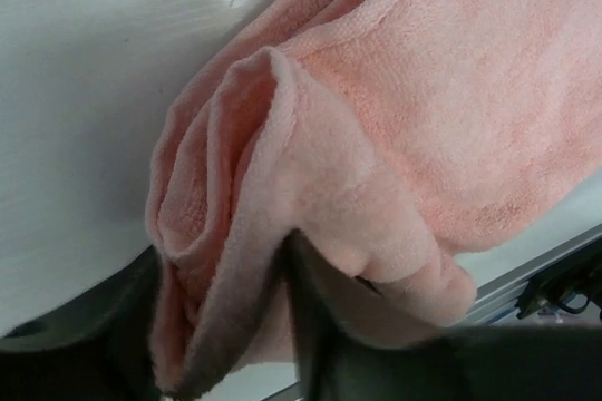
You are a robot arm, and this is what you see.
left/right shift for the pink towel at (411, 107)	Right: 6.2 centimeters.
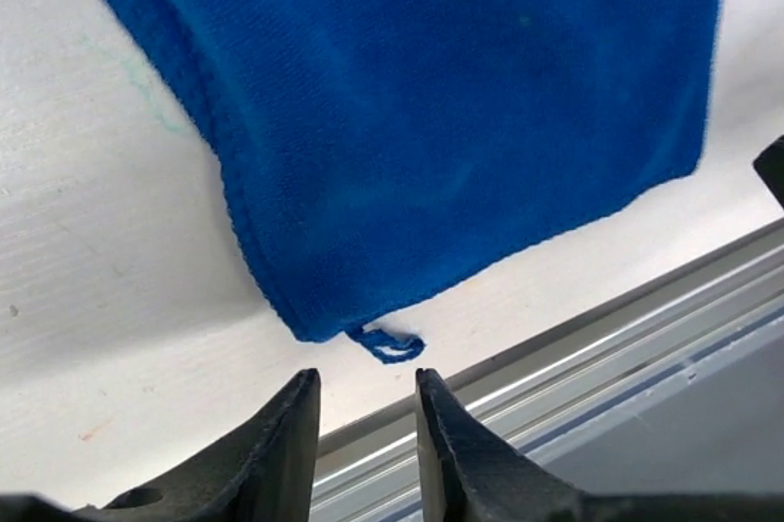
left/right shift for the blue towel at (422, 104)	Right: 1.4 centimeters.
